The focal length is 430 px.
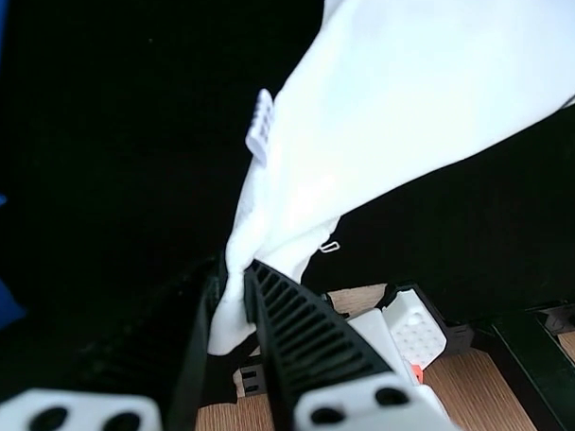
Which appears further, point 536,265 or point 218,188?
point 536,265

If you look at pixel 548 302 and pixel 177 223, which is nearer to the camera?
pixel 177 223

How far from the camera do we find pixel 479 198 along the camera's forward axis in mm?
205

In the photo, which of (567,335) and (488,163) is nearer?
(488,163)

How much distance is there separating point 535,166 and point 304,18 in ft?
0.428

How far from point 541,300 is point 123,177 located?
0.785 ft

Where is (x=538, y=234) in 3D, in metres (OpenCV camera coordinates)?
(0.129, 0.010, 0.228)

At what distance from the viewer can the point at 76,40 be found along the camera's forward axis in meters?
0.131

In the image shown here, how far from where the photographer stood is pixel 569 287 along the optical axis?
25.3 centimetres

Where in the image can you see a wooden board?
(477,402)

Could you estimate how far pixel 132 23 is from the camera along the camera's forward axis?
130 mm

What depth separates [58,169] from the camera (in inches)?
6.24

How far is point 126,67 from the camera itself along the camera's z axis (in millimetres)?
138

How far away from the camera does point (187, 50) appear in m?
0.138

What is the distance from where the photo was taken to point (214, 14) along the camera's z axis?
13.2cm

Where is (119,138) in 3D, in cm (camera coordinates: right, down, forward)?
(-6.1, -2.8, 15.4)

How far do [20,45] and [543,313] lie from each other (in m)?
0.294

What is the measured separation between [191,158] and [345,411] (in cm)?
11.2
